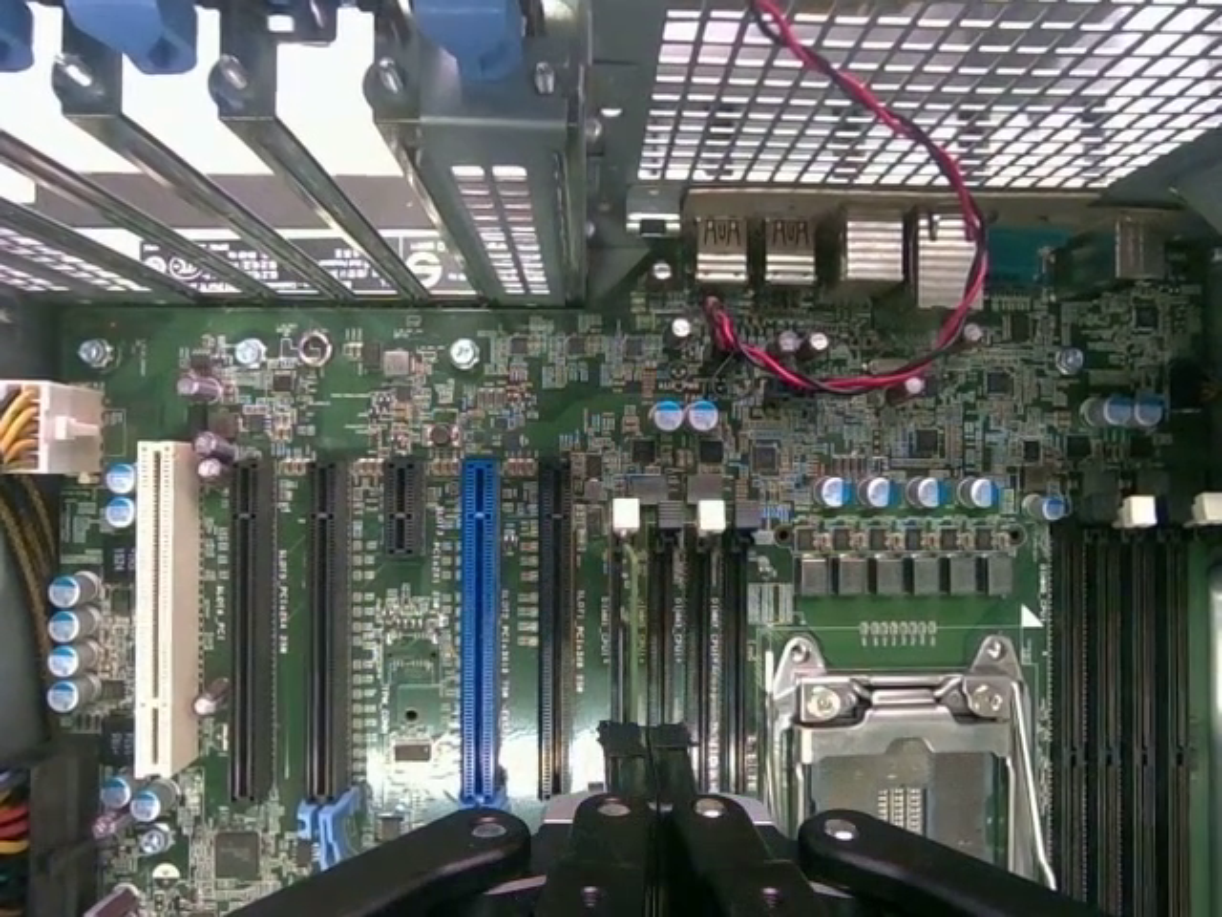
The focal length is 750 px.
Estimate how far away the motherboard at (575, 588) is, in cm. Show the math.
True size ~ 26.9 cm
Edges: (89, 612), (1053, 565)
Apparent size = sqrt((1053 - 89)**2 + (612 - 565)**2) = 965 px
Depth = focal length * true size / apparent size = 750 * 26.9 / 965 = 20.9 cm
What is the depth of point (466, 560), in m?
0.20
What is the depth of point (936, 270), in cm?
18.4
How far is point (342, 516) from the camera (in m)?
0.20
